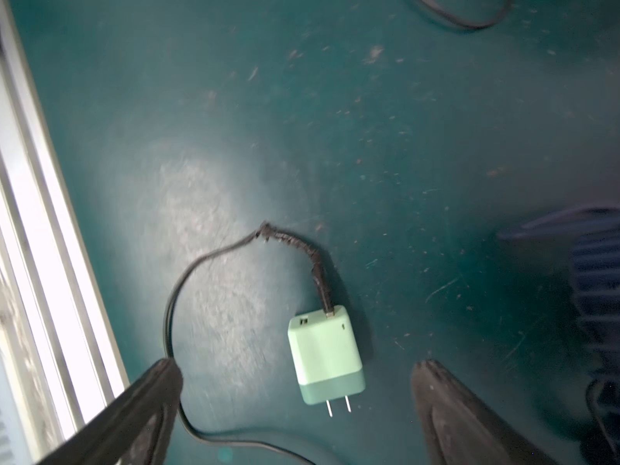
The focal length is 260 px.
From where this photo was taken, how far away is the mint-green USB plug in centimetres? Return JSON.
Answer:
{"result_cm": 16.4}
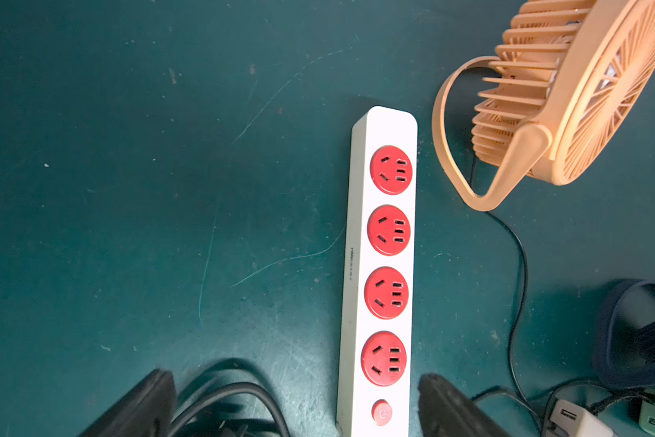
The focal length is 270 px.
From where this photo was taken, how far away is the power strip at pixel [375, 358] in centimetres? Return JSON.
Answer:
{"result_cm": 19.1}
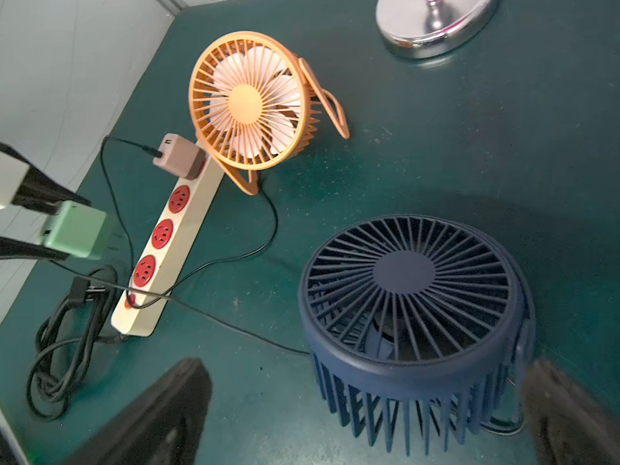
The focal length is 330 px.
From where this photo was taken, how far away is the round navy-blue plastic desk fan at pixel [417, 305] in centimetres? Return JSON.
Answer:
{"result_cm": 18.4}
